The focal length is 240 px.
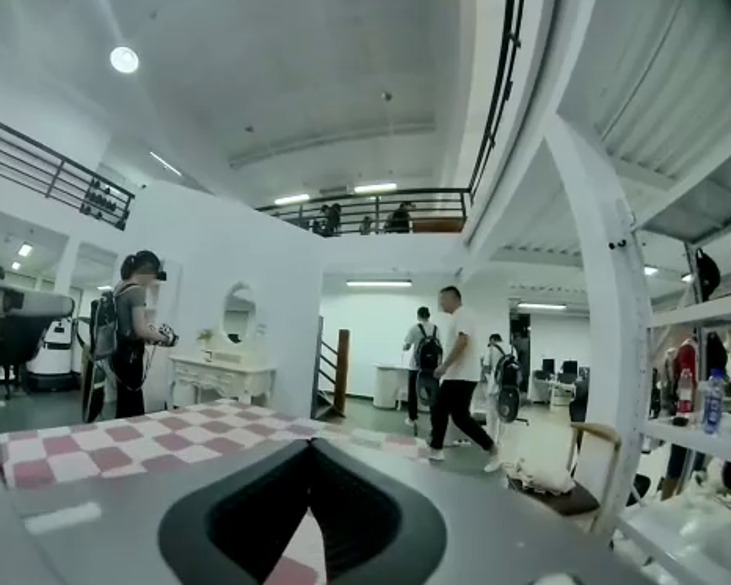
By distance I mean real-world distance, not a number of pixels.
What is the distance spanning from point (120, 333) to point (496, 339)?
155.89 inches

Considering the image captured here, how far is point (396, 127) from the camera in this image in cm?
523.6

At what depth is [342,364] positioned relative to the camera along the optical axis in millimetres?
3279

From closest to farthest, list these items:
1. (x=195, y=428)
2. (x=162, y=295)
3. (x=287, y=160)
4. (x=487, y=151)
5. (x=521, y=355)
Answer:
(x=195, y=428), (x=162, y=295), (x=487, y=151), (x=521, y=355), (x=287, y=160)

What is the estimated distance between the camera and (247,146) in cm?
540.7

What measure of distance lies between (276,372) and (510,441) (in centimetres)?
317.7

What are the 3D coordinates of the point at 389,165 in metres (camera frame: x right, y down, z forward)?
(0.751, -3.494, 6.416)

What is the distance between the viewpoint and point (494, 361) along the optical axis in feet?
9.557

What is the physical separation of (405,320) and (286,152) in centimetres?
515.4

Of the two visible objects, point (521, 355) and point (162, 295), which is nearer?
point (162, 295)

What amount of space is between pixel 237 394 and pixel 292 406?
1.810 ft

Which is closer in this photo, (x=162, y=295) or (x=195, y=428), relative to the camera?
(x=195, y=428)

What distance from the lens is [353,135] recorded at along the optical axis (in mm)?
5408

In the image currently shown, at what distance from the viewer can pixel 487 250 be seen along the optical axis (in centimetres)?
306.9

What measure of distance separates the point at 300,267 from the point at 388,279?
8.022 ft

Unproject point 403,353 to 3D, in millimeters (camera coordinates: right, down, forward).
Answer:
(738, 1123, 4398)

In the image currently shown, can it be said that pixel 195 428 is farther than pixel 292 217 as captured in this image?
No

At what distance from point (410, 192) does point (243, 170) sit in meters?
5.132

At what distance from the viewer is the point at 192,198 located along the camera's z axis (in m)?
2.729

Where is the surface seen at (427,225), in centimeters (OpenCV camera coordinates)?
(105.4, -113.9, 407.5)

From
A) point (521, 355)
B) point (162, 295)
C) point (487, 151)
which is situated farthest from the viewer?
point (521, 355)

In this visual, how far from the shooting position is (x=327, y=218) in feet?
14.741

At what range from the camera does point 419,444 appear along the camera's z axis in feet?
1.764
